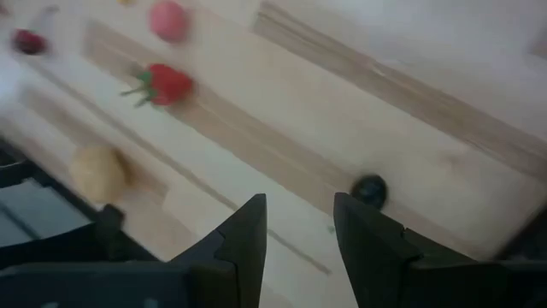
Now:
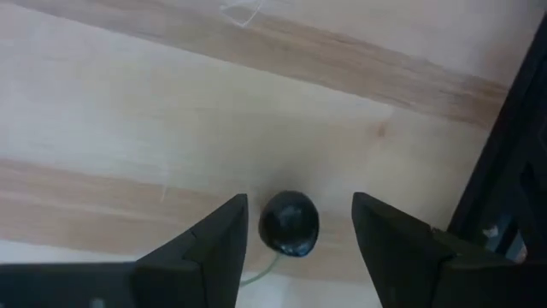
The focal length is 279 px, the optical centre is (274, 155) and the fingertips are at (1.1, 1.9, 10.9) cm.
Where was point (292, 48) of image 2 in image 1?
[407, 93]
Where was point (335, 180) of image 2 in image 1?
[408, 182]
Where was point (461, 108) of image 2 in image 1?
[529, 163]
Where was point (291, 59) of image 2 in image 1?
[404, 99]
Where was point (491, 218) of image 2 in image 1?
[526, 253]
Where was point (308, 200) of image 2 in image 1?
[384, 184]
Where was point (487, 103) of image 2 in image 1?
out of view
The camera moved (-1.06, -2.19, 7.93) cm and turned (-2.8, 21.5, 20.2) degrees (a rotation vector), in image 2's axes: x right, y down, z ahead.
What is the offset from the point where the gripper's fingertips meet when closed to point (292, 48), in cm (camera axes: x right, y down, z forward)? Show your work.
In image 1: (407, 93)
Lens distortion: small
With the camera's turn undone = (407, 93) rotated by (2.8, -21.5, -20.2) degrees = (267, 63)
Parallax in x = 267 - 292 = -25 px
Pixels from centre = 267 - 274 = -7 px
Depth = (focal length · move right - pixels from centre · move ahead) / parallax = (279 · (-1.06) - (-7) · 7.93) / (-25) = (-295.74 - (-55.51)) / (-25) = -240.23 / (-25) = 9.6 cm
Right of the camera = (x - centre x) · depth / focal length = (292 - 274) · 9.6 / 279 = 0.6 cm
Down from the camera = (y - centre y) · depth / focal length = (48 - 155) · 9.6 / 279 = -3.7 cm
Offset = (right, down, depth) - fingertips = (0.6, -3.7, 9.6) - (1.1, 1.9, 10.9) = (-0.5, -5.6, -1.3) cm
Is that point where the fingertips would close? no
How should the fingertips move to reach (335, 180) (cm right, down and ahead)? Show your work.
In image 1: (408, 182)
Lens distortion: small
With the camera's turn undone = (408, 182) rotated by (2.8, -21.5, -20.2) degrees = (295, 141)
Parallax in x = 295 - 335 = -40 px
Pixels from centre = 295 - 274 = 21 px
Depth = (focal length · move right - pixels from centre · move ahead) / parallax = (279 · (-1.06) - 21 · 7.93) / (-40) = (-295.74 - 166.53) / (-40) = -462.27 / (-40) = 11.6 cm
Right of the camera = (x - centre x) · depth / focal length = (335 - 274) · 11.6 / 279 = 2.5 cm
Down from the camera = (y - centre y) · depth / focal length = (180 - 155) · 11.6 / 279 = 1.0 cm
Offset = (right, down, depth) - fingertips = (2.5, 1.0, 11.6) - (1.1, 1.9, 10.9) = (1.4, -0.9, 0.7) cm
Is that point where the fingertips would close? maybe
